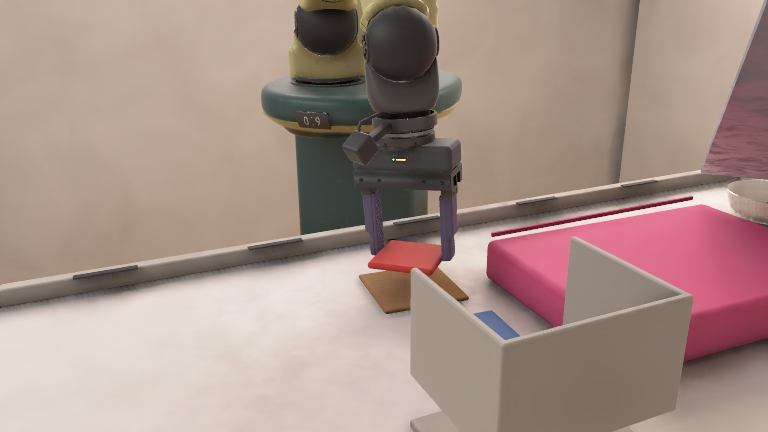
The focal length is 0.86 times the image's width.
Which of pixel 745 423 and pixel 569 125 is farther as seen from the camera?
pixel 569 125

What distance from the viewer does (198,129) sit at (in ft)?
9.183

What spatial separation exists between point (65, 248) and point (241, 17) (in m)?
1.188

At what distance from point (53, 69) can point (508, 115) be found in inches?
82.34

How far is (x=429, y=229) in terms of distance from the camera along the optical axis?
939 mm

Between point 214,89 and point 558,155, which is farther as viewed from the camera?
point 558,155

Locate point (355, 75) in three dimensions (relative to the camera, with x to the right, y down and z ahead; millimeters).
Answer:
(-53, -263, 1246)

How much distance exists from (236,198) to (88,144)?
2.100 feet

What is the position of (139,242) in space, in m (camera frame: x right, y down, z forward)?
(-1.043, 0.113, 2.842)

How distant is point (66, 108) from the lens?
2.569 m

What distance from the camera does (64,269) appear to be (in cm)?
274.9

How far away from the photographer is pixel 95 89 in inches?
102.00

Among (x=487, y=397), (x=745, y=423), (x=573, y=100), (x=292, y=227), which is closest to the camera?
(x=487, y=397)

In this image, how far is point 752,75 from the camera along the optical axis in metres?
0.476

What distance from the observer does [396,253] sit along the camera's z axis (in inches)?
29.66

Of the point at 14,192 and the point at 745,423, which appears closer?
the point at 745,423

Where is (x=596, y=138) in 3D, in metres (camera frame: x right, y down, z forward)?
(1.182, -0.431, 3.707)

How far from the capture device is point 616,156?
380.9cm

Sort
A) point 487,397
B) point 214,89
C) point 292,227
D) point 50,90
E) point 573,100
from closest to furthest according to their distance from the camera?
point 487,397 → point 50,90 → point 214,89 → point 292,227 → point 573,100

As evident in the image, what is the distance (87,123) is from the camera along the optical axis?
261.6 cm

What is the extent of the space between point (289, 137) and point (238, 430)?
251.2 centimetres

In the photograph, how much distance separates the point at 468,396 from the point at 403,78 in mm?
363

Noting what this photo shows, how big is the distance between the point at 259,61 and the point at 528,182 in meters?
1.598
